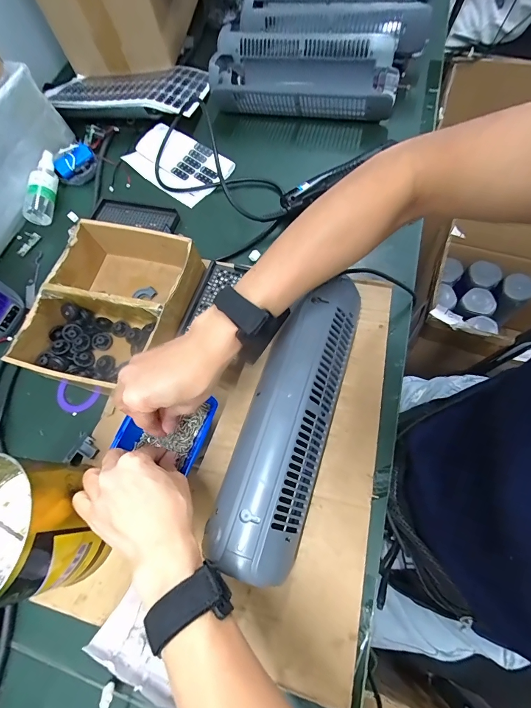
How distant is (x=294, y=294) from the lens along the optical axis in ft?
0.949

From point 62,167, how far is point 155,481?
22.83 inches

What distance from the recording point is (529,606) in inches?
9.04

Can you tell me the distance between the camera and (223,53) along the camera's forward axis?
586 mm

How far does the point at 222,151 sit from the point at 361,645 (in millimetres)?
733

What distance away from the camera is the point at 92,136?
1.995ft

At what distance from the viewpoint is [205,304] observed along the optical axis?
0.444 meters

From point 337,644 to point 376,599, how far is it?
0.168 feet

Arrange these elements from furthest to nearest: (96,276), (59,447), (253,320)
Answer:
1. (96,276)
2. (59,447)
3. (253,320)

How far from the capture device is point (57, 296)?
417 millimetres

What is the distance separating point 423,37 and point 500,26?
970mm

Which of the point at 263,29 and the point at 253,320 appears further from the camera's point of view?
the point at 263,29

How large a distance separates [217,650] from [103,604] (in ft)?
0.627

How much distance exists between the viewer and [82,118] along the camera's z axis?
0.605m

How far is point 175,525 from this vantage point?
10.30 inches

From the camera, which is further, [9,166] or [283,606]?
[9,166]

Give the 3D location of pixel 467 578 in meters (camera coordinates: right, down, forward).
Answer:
(0.193, 0.215, 0.324)

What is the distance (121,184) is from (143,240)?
0.720 feet

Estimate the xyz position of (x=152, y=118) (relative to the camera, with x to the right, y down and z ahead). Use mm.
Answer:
(-199, -418, 597)

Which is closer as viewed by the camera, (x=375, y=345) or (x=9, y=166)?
(x=375, y=345)

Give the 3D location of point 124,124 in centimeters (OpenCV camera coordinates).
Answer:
(-26.5, -43.2, 63.4)

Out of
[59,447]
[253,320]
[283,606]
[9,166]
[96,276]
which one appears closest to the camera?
[253,320]

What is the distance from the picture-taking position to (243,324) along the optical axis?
0.896ft
